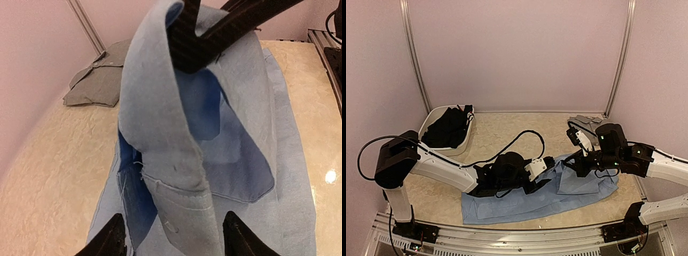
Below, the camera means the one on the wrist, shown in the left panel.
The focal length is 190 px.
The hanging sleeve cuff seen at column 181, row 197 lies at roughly 0.08 metres from the camera.
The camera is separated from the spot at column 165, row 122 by 0.06 metres.
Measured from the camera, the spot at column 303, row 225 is 0.14 metres away.
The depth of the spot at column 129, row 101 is 0.07 metres.
